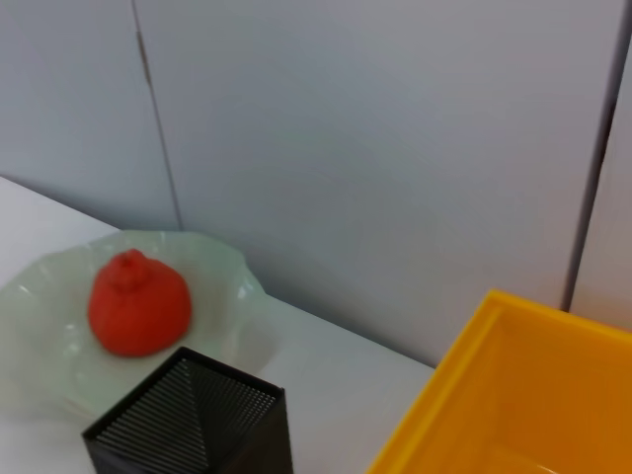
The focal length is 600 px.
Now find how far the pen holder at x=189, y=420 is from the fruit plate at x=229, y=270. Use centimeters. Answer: 22.6
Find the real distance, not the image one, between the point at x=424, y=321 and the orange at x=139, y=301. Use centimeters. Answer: 23.2
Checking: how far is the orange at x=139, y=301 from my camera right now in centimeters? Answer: 46.3
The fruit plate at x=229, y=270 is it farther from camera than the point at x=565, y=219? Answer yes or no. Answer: Yes
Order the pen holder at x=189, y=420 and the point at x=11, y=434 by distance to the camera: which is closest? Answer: pen holder at x=189, y=420
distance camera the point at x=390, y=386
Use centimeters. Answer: 46.1
